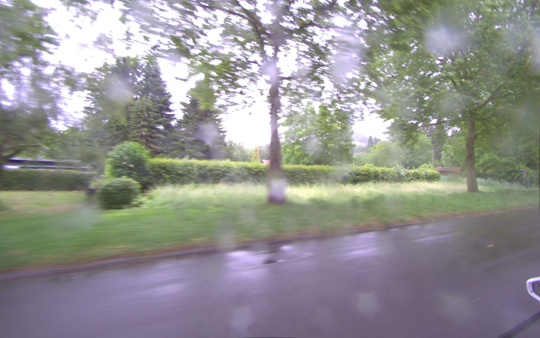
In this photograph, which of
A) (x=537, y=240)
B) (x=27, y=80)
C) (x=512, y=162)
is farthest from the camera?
(x=512, y=162)

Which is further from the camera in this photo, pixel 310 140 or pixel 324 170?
pixel 310 140

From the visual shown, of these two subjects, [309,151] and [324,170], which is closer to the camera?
[324,170]

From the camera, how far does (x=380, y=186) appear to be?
27416 millimetres

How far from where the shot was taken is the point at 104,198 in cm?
1484

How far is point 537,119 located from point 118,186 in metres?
30.3

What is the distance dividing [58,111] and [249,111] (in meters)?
8.16

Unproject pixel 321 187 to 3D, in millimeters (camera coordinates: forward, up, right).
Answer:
(22906, -1276, 4113)

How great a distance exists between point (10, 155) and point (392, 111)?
20.2 meters

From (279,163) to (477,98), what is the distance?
50.4ft

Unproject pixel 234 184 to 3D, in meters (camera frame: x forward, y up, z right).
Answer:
(21.53, -0.98, -2.90)

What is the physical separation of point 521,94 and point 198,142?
36611 mm

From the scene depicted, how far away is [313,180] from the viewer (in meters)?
28.7

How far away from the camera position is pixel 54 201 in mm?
17020

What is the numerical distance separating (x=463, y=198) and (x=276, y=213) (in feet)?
32.0

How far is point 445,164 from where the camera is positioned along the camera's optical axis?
218ft

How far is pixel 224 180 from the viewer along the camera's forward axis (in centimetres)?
2386

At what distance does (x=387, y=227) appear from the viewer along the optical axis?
7.73 m

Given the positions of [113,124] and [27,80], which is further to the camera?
[113,124]

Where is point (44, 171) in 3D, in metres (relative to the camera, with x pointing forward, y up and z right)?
(22.00, -0.04, -18.07)

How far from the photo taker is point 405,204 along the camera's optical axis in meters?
10.2

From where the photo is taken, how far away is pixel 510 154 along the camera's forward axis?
179ft

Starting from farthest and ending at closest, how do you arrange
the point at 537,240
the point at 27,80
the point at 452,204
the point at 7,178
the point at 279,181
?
1. the point at 7,178
2. the point at 27,80
3. the point at 452,204
4. the point at 279,181
5. the point at 537,240
